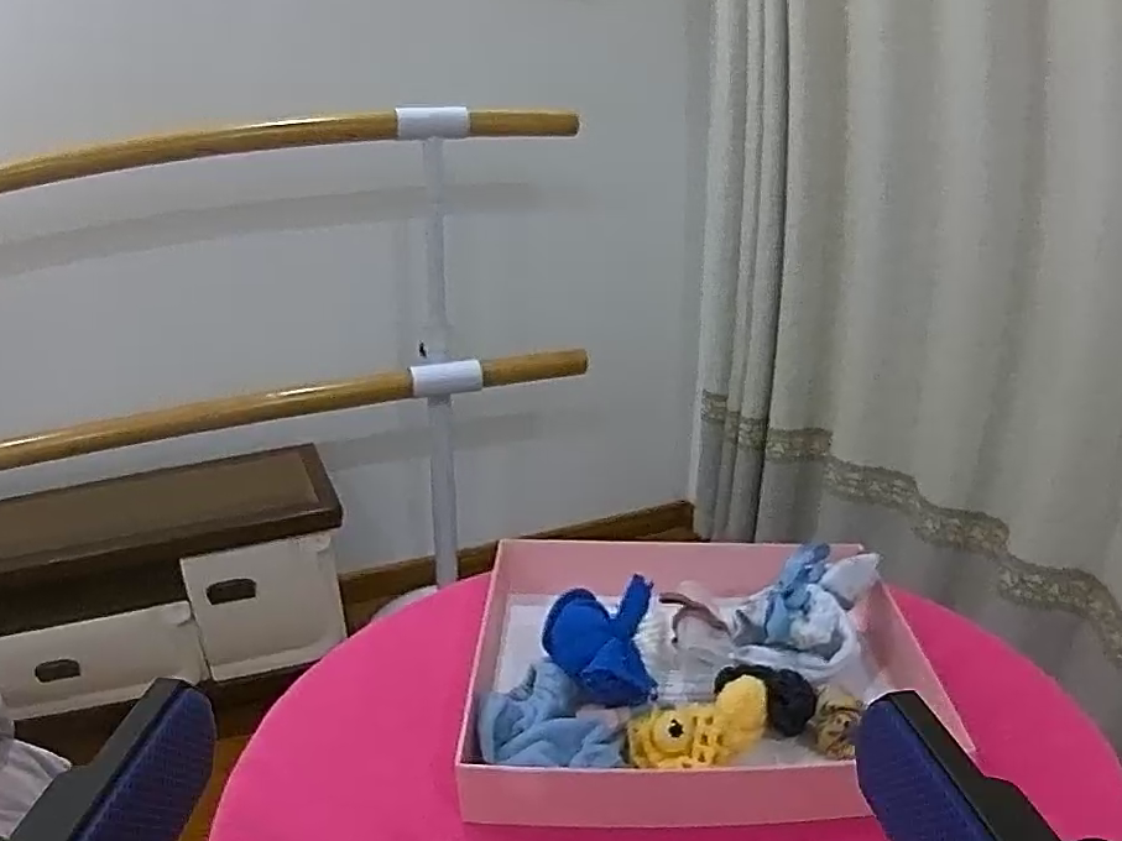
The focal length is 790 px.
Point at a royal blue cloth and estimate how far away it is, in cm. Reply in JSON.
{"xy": [591, 642], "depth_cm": 49.4}
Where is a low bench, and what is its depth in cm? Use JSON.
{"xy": [97, 549], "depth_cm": 126.3}
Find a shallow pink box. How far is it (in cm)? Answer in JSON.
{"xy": [653, 799], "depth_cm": 39.1}
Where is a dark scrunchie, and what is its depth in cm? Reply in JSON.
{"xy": [783, 691], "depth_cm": 45.9}
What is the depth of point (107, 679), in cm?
135.3
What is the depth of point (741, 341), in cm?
170.9
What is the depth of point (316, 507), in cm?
142.4
